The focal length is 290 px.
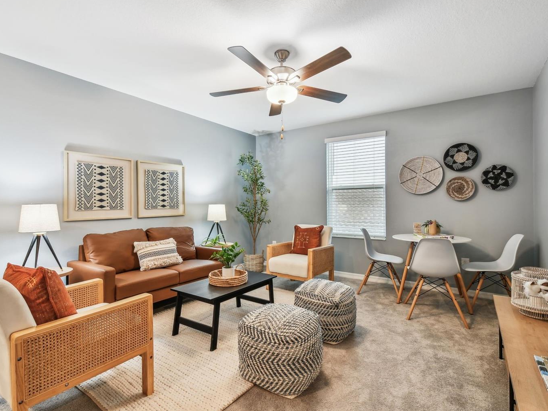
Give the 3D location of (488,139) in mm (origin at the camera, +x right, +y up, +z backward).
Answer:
(2746, 846, -3856)

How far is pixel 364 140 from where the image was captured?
15.6 ft

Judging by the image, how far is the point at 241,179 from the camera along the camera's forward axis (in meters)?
5.54

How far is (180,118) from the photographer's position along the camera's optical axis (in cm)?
439

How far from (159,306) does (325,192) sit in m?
3.15

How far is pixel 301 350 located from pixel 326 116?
3.73 meters

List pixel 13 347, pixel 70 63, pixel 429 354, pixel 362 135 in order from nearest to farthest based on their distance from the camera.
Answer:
pixel 13 347, pixel 429 354, pixel 70 63, pixel 362 135

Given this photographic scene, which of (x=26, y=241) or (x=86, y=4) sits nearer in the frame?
(x=86, y=4)

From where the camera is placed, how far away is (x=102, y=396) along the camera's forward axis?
69.9 inches

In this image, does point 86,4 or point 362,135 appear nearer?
point 86,4

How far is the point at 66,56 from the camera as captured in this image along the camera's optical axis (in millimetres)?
2675

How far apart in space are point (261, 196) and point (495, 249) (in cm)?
349

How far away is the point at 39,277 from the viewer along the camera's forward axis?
146 centimetres

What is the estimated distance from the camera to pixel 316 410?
67.5 inches

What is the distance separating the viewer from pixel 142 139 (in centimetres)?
389

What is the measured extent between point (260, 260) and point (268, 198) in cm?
123

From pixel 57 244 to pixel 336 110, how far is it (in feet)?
13.0

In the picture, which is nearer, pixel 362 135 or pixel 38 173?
pixel 38 173

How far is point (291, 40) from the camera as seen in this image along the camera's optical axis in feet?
8.12

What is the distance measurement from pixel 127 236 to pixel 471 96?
15.5 feet

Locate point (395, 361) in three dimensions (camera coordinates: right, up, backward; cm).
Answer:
(92, -119, -228)

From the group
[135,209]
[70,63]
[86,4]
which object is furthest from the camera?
[135,209]

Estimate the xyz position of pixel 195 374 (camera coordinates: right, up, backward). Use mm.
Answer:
(-553, -1189, -2034)
